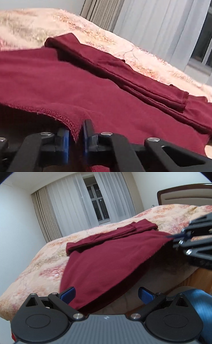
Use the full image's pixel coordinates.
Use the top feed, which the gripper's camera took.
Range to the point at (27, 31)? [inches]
It's 21.3 inches away.
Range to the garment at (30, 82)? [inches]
It's 11.6 inches away.
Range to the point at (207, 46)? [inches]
It's 126.1 inches away.
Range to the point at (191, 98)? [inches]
It's 19.8 inches away.
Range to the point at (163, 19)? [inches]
It's 107.7 inches away.
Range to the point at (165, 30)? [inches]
It's 108.2 inches away.
